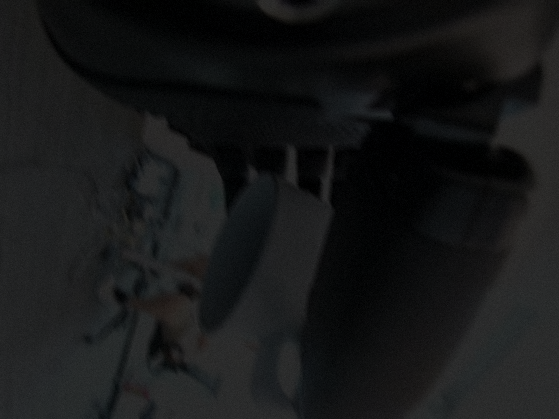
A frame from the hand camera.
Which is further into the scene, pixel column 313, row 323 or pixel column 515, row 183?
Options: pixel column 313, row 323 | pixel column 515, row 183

pixel column 313, row 323

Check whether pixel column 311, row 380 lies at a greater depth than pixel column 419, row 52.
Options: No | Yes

Yes

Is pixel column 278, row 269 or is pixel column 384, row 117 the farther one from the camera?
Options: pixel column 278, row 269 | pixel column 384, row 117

pixel column 278, row 269

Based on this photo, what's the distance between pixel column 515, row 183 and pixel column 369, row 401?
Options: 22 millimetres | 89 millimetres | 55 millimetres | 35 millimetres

55 millimetres

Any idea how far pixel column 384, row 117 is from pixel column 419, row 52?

13 millimetres

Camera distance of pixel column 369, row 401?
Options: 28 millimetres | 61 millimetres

61 millimetres

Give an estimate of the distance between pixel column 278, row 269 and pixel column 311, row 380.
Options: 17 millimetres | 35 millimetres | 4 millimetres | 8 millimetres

35 millimetres

